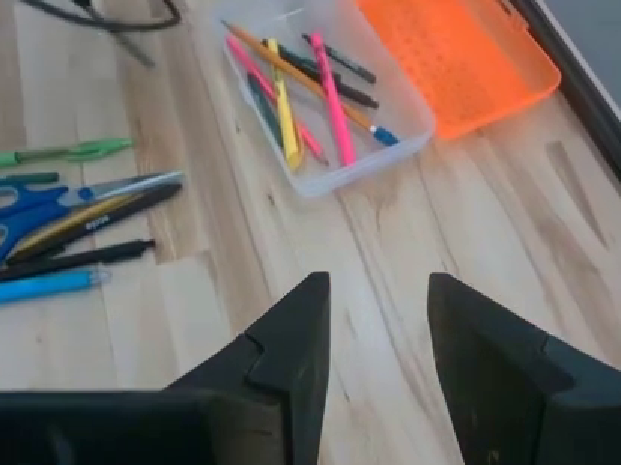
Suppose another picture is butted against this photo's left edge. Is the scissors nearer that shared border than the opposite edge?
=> yes
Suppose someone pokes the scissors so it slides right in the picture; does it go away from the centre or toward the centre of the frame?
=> toward the centre
